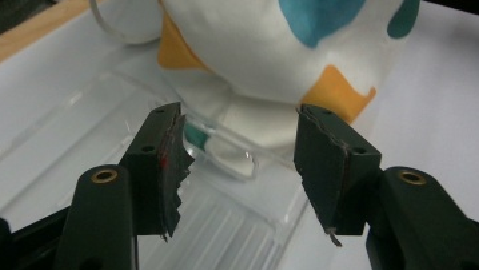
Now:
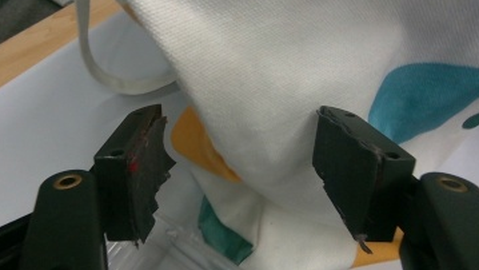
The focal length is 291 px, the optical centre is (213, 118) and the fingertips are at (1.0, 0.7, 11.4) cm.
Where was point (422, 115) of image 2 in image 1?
[330, 5]
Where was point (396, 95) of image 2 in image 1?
out of view
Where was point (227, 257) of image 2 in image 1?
[203, 149]
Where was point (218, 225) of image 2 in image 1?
[192, 126]
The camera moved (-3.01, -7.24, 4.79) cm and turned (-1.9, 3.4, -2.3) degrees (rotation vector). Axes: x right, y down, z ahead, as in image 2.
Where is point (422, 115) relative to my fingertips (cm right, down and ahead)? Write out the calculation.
Same point in image 1: (330, 5)
Lens distortion: small
With the camera's turn undone = (330, 5) rotated by (1.9, -3.4, 2.3) degrees = (316, 1)
Shift in y = 1 - 115 = -114 px
Pixels from centre = 1 - 118 = -117 px
Depth = (focal length * move down - pixels from centre * move ahead) / shift = (291 * (-7.24) - (-117) * 4.79) / (-114) = (-2106.84 - (-560.43)) / (-114) = -1546.41 / (-114) = 13.6 cm
Right of the camera = (x - centre x) * depth / focal length = (422 - 213) * 13.6 / 291 = 9.8 cm
Down from the camera = (y - centre y) * depth / focal length = (115 - 118) * 13.6 / 291 = -0.1 cm
Offset = (right, down, depth) - fingertips = (9.8, -0.1, 13.6) - (1.0, 0.7, 11.4) = (8.8, -0.8, 2.2) cm
Between the fingers? no
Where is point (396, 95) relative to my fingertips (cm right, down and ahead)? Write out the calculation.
Same point in image 1: out of view, so can't triangulate
Depth ≈ 13.2 cm
Right of the camera = (x - centre x) * depth / focal length = (396 - 213) * 13.2 / 291 = 8.3 cm
Down from the camera = (y - centre y) * depth / focal length = (95 - 118) * 13.2 / 291 = -1.0 cm
Offset = (right, down, depth) - fingertips = (8.3, -1.0, 13.2) - (1.0, 0.7, 11.4) = (7.3, -1.7, 1.8) cm
Between the fingers? no
